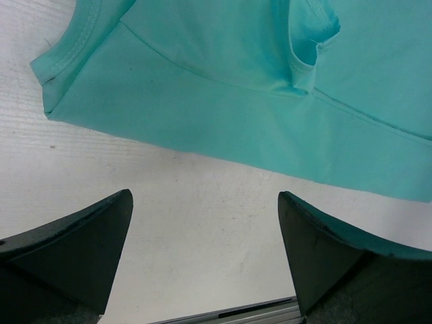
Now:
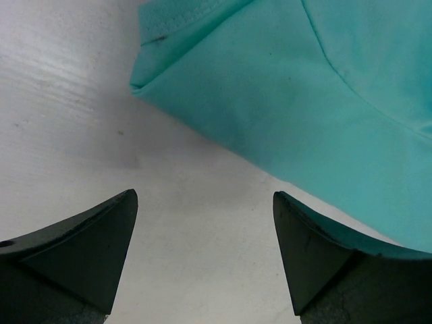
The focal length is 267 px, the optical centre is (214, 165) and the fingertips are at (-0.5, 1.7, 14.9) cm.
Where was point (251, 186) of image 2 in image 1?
[166, 163]
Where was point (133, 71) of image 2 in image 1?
[44, 103]
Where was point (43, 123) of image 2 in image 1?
out of view
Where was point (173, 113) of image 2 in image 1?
[82, 124]
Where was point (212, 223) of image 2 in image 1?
[149, 198]
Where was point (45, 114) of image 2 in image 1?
out of view
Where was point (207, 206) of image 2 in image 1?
[139, 186]
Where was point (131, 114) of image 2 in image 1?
[55, 132]
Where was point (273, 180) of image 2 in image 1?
[181, 154]
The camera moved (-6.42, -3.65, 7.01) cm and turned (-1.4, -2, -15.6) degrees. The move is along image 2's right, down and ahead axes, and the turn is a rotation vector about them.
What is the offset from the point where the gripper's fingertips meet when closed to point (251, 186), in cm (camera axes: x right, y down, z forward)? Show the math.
Match in image 1: (166, 163)
Lens distortion: small
With the camera's turn undone = (166, 163) rotated by (1.4, 2, 15.6) degrees = (179, 145)
Parallax in x = 179 - 251 = -72 px
Pixels from centre = 179 - 214 = -35 px
Depth = (focal length * move right - pixels from centre * move ahead) / parallax = (267 * (-6.42) - (-35) * 7.01) / (-72) = (-1714.14 - (-245.35)) / (-72) = -1468.79 / (-72) = 20.4 cm
Right of the camera = (x - centre x) * depth / focal length = (251 - 214) * 20.4 / 267 = 2.8 cm
Down from the camera = (y - centre y) * depth / focal length = (186 - 165) * 20.4 / 267 = 1.6 cm
From the fingertips = (right, down, depth) - fingertips = (2.8, 1.6, 20.4) - (-0.5, 1.7, 14.9) = (3.3, -0.1, 5.5) cm
If I closed now, would that point be between the fingertips? no
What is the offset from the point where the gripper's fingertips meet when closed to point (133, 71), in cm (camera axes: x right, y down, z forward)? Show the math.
Match in image 1: (44, 103)
Lens distortion: too large to triangulate
Depth ≈ 12.9 cm
Right of the camera = (x - centre x) * depth / focal length = (133 - 214) * 12.9 / 267 = -3.9 cm
Down from the camera = (y - centre y) * depth / focal length = (71 - 165) * 12.9 / 267 = -4.5 cm
From the fingertips = (right, down, depth) - fingertips = (-3.9, -4.5, 12.9) - (-0.5, 1.7, 14.9) = (-3.4, -6.2, -2.0) cm
If I closed now, would that point be between the fingertips? no
